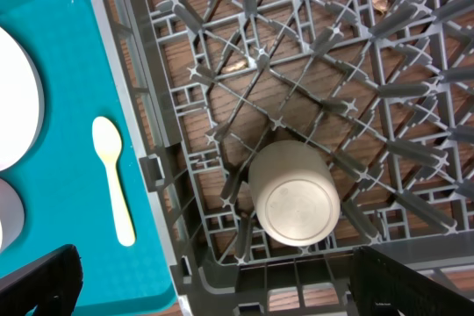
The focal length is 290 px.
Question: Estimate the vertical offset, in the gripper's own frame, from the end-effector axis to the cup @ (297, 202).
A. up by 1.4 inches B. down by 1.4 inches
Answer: B

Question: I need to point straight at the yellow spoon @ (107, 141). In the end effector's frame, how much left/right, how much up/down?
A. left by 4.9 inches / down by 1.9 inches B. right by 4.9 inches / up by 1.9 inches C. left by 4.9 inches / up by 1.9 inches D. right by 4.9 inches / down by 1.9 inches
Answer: A

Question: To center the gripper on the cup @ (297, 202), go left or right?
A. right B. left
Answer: A

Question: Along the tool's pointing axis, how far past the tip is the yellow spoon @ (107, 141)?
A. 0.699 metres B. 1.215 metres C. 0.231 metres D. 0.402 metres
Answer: C

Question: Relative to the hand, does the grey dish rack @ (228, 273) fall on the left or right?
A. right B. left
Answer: A

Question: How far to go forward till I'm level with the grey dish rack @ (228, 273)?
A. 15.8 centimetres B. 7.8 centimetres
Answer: A

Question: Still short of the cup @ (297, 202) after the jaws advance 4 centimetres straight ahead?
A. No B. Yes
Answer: B

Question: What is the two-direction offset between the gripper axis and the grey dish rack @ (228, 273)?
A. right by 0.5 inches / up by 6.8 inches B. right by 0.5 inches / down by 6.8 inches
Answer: B

